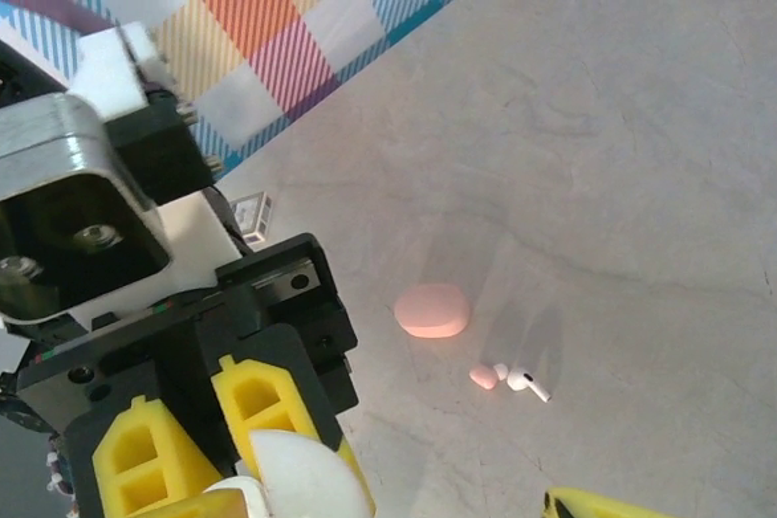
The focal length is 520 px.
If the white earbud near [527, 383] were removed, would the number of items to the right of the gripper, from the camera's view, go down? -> Yes.
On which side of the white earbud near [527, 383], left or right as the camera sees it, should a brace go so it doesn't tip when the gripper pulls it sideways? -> Left.
